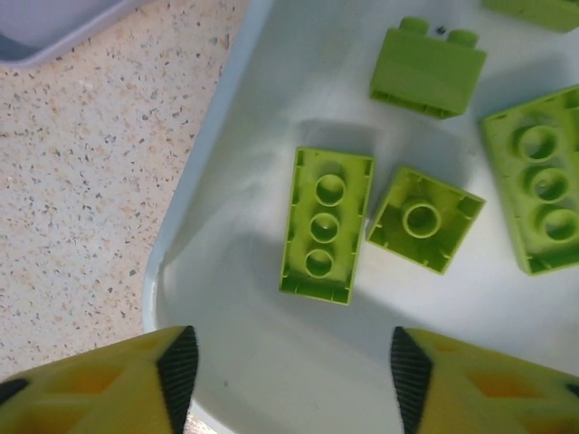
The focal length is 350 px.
In standard pixel coordinates, does the green lego at (330, 187) have a smaller x-coordinate than the green brick at (557, 15)?
A. no
B. yes
B.
If the green brick at (557, 15) stays put and the lime-green lego brick at (425, 74) is nudged so they separate, which way is the lime-green lego brick at (425, 74) nudged, left or right, as the camera sees it?
A. right
B. left
B.
Suppose the lime-green lego brick at (425, 74) and the green lego at (330, 187) swapped spots. In the image, which side of the lime-green lego brick at (425, 74) would the green lego at (330, 187) then be on: right or left?
A. left
B. right
B.
If objects in the photo were listed from top to bottom, which of the green lego at (330, 187) or the green brick at (557, 15) would come later?
A. the green brick
B. the green lego
B.
